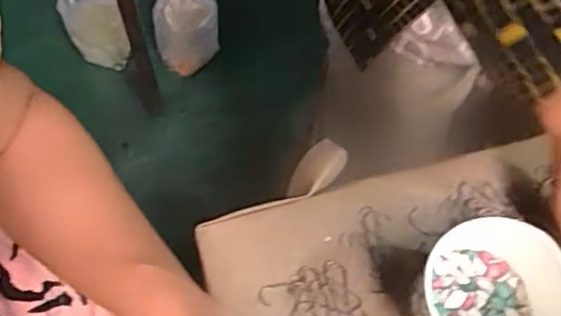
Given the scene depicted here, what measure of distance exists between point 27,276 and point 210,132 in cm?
101.6

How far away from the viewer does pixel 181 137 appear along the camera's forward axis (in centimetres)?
145.4

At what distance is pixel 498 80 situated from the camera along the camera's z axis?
47.1 cm

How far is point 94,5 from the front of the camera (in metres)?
1.232

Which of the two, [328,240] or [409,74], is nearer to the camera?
[328,240]

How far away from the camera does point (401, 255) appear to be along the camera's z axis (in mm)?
474

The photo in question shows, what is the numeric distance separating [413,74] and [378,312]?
0.347 metres

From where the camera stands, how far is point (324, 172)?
0.504 metres

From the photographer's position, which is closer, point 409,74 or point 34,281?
point 34,281

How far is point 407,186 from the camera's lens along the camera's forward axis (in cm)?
49.1

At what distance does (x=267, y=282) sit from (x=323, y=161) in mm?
108

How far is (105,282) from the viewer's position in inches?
12.77

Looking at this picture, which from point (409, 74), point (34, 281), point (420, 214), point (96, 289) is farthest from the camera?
point (409, 74)

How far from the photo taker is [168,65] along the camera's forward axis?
1403 millimetres

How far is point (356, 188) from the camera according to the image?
49.3 centimetres

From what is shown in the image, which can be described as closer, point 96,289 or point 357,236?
point 96,289

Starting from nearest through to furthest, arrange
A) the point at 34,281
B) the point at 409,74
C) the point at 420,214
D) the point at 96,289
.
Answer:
the point at 96,289
the point at 34,281
the point at 420,214
the point at 409,74

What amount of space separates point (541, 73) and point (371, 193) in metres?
0.146

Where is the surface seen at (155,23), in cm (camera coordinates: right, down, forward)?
(-26.1, -27.9, 131.6)

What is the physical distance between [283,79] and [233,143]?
7.25 inches

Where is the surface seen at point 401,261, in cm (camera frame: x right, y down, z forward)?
(9.0, 7.8, 47.3)

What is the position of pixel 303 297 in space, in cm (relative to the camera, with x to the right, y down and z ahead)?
(1.7, 10.2, 46.0)

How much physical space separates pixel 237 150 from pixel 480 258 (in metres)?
1.012
